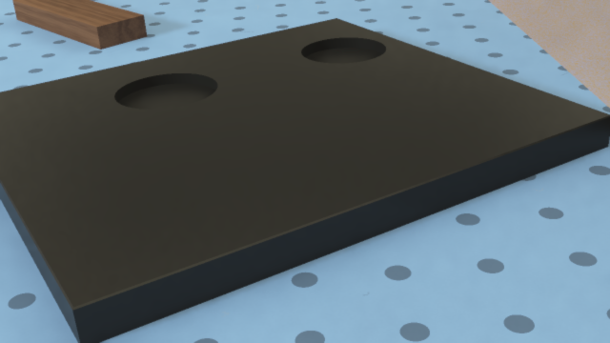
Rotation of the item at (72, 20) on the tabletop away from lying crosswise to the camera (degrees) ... 46
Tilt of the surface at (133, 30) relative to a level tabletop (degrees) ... 90
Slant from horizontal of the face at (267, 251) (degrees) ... 90
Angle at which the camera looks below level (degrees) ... 26
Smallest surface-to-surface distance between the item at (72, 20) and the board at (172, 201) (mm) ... 83
